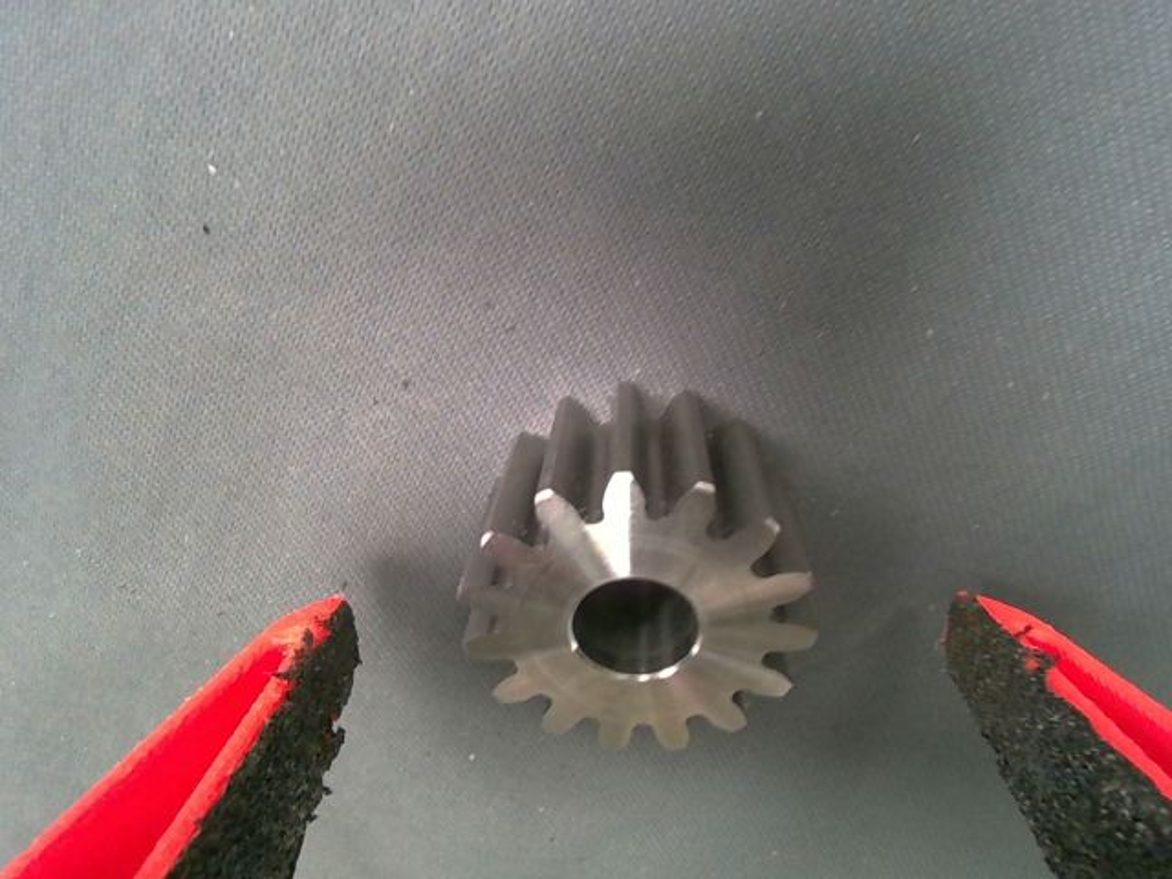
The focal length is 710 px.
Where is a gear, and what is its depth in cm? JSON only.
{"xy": [636, 566], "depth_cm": 7.8}
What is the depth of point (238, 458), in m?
0.103
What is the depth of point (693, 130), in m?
0.080
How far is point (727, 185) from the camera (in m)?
0.083
